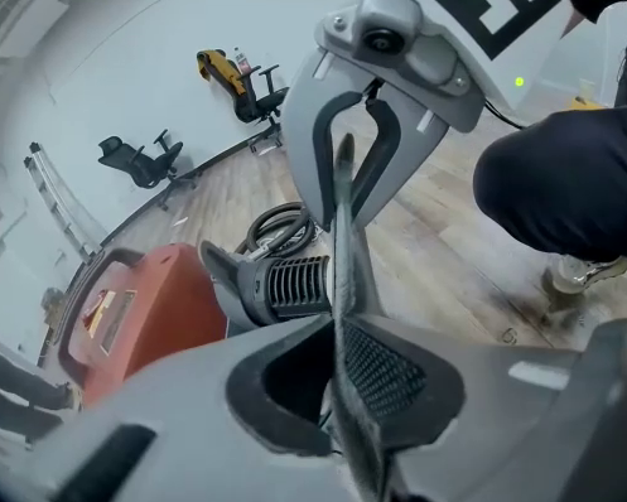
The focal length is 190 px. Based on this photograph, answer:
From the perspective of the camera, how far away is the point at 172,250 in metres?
0.161

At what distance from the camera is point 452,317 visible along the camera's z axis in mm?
402

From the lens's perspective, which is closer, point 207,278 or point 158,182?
point 207,278

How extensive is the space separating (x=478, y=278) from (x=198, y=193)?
220.4 centimetres

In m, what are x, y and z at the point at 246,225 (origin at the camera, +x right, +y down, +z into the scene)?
(-0.368, -0.136, 1.015)

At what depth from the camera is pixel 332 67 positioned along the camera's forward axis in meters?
0.073

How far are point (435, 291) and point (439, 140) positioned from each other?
1.584 ft

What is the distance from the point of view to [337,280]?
0.126 metres

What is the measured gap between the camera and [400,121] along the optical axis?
86mm

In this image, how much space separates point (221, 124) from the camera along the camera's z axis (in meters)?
1.933

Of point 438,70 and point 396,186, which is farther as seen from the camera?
point 396,186

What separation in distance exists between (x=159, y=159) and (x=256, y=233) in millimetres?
2015

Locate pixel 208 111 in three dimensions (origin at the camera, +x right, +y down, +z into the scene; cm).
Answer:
(-130.8, -161.8, 178.2)

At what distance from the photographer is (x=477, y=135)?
0.747m

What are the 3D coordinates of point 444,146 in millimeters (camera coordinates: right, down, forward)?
(721, -561, 802)

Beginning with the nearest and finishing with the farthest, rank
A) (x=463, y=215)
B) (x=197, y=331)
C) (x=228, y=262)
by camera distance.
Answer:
1. (x=197, y=331)
2. (x=228, y=262)
3. (x=463, y=215)

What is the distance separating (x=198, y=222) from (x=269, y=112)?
1364mm

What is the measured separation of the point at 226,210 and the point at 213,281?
122.0 centimetres

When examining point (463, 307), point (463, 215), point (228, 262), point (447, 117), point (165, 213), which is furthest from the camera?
point (165, 213)

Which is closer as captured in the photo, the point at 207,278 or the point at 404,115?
the point at 404,115

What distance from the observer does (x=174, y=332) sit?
0.397 ft

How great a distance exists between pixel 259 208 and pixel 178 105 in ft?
6.600

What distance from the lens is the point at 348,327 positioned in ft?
0.340
